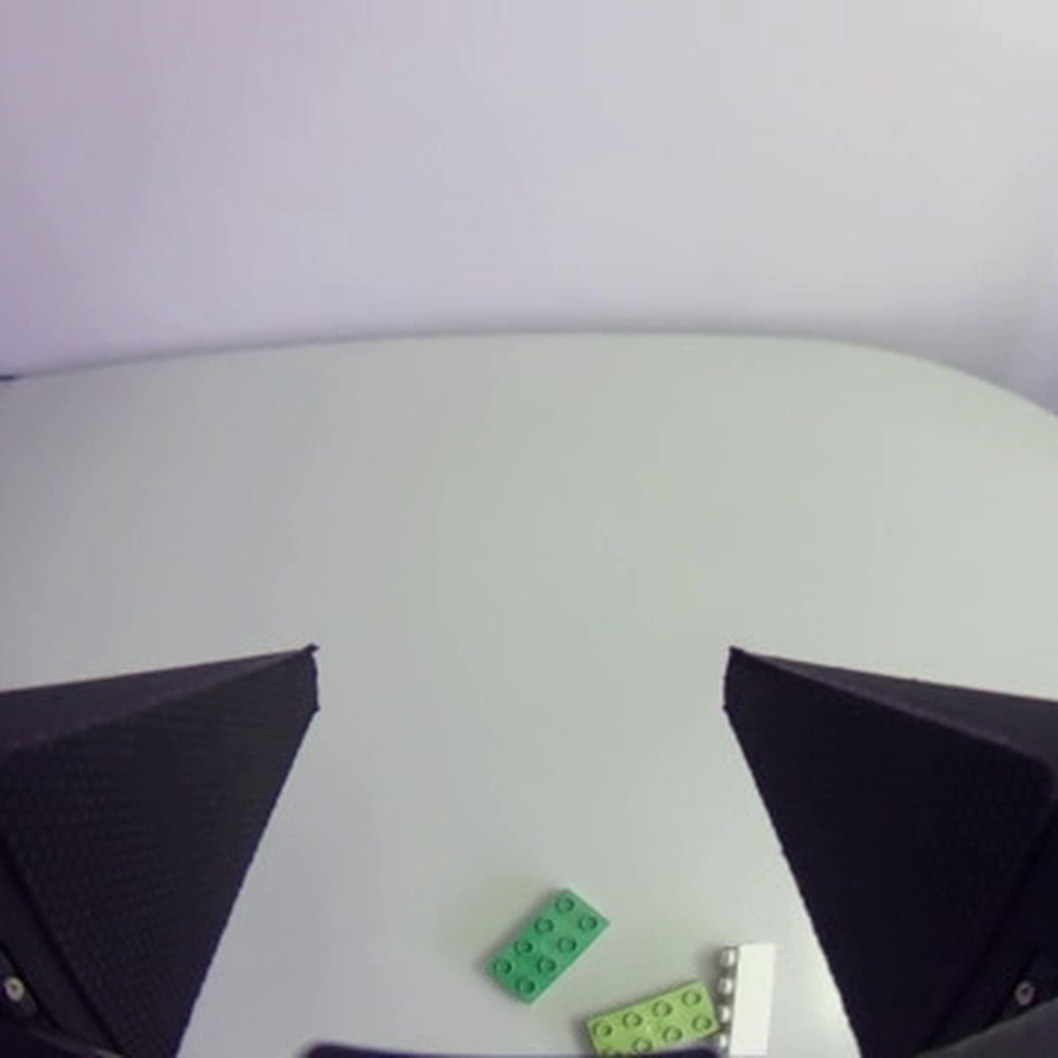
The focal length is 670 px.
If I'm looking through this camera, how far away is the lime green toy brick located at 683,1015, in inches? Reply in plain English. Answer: I'd estimate 10.1 inches.
